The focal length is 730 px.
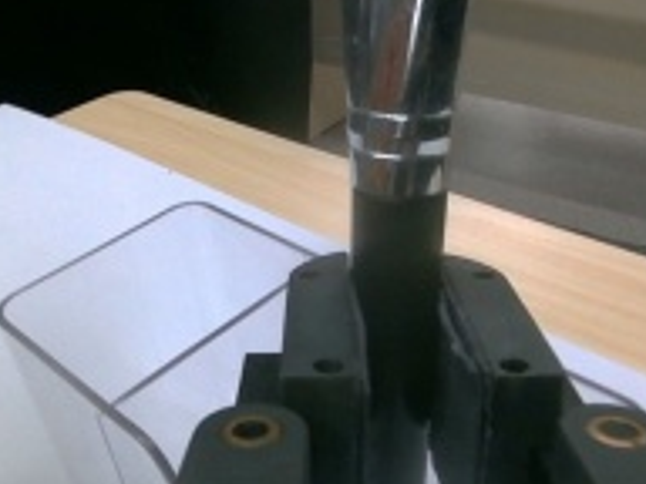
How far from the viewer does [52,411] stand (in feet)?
0.545

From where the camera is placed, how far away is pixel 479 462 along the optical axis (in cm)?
7.5

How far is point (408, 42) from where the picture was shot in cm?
7.2

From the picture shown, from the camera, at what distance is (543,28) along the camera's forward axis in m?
1.332

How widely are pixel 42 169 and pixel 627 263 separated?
0.333 m

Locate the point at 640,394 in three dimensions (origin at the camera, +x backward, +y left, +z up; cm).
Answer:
(-25.6, -11.3, -5.4)

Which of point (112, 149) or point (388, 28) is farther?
point (112, 149)

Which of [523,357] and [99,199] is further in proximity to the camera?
[99,199]

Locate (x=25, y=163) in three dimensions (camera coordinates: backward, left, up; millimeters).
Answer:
(-451, 183, 48)

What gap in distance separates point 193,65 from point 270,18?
187mm

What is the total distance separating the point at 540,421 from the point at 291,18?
4.135 feet

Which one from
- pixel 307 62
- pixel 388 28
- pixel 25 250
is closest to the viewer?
pixel 388 28

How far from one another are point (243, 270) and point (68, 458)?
2.52 inches

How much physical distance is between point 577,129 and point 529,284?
1174 millimetres

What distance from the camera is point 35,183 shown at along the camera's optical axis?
1.403 ft

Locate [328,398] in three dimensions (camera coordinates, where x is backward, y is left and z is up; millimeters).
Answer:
(-72, -1, -16)

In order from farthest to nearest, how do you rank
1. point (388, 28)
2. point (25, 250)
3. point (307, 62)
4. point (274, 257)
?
point (307, 62)
point (25, 250)
point (274, 257)
point (388, 28)

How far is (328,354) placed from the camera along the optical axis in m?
0.076

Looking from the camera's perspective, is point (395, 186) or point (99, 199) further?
point (99, 199)

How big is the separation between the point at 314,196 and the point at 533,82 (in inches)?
42.42

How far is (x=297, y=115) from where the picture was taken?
53.92 inches

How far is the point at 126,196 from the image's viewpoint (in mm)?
404

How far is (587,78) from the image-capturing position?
1327 millimetres
